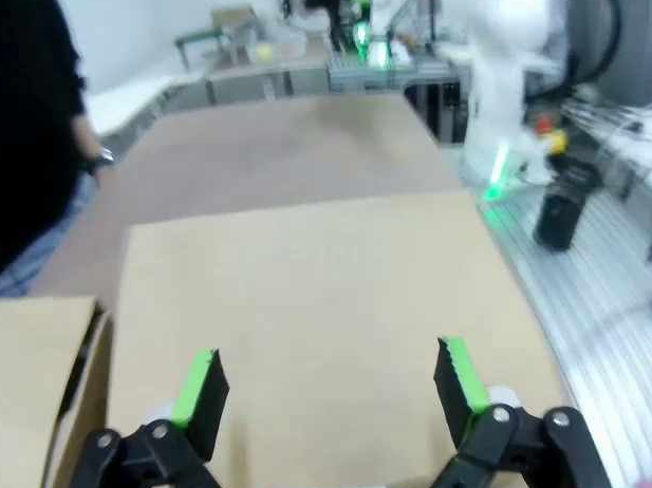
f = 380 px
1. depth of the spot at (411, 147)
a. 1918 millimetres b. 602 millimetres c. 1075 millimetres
b. 602 millimetres
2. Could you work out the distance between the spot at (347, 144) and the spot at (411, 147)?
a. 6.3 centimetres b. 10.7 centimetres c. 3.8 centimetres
b. 10.7 centimetres
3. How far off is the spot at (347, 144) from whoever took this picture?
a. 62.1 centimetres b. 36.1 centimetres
a. 62.1 centimetres
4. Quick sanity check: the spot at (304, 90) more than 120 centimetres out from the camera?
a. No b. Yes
b. Yes
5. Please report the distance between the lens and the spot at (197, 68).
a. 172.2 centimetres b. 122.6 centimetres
a. 172.2 centimetres
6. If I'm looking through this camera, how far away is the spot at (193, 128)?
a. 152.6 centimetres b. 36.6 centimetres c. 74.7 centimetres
c. 74.7 centimetres
